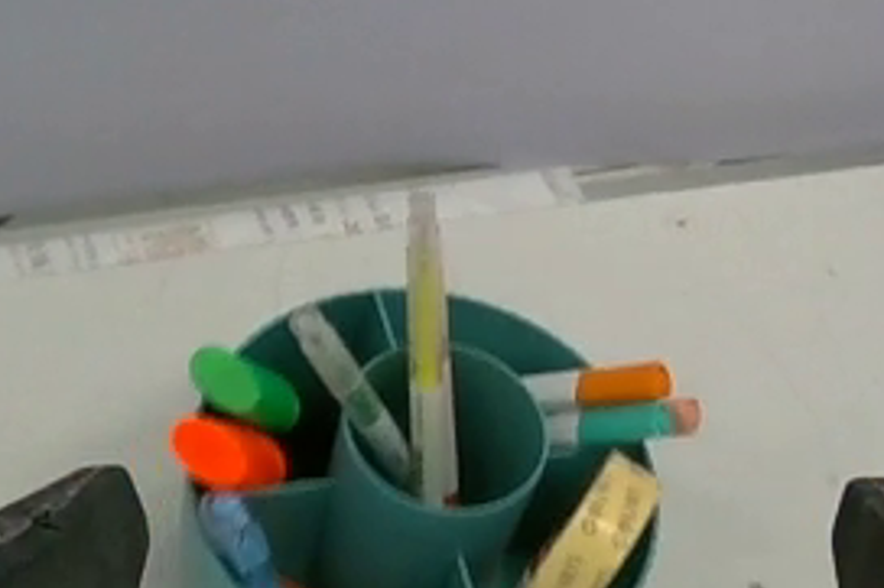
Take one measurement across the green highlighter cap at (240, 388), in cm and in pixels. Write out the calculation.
Actual size: about 3.7 cm
Opposite edges: (188, 365), (298, 414)
Size in the image = sqrt((298 - 188)^2 + (414 - 365)^2) = 120 px
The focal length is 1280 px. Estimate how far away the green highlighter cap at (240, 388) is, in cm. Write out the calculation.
Depth = focal length * actual size / size in the image = 1280 * 3.7 / 120 = 39.5 cm
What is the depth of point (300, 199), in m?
0.605
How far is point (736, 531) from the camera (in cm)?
53.1
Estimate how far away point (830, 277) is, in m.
0.644
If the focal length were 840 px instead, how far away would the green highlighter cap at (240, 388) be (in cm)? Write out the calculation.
Depth = focal length * actual size / size in the image = 840 * 3.7 / 120 = 25.9 cm
